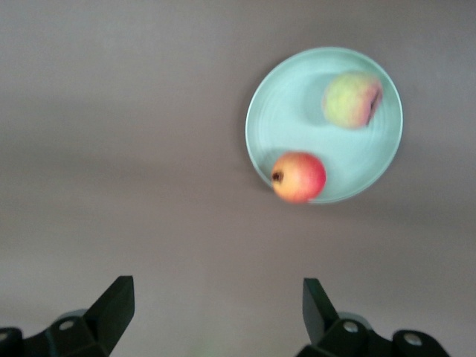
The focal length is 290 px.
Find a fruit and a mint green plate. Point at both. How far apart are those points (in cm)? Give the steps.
Fruit: at (298, 172), depth ≈ 40.9 cm
Mint green plate: at (285, 118), depth ≈ 44.0 cm
Gap in the image plane ≈ 8.5 cm
Depth gap = 44.0 - 40.9 = 3.1 cm
Distance = sqrt(gap in the image plane^2 + depth gap^2) = sqrt(8.5^2 + 3.1^2) = 9.0 cm
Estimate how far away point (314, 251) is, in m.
0.51
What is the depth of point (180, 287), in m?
0.57
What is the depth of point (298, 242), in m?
0.51
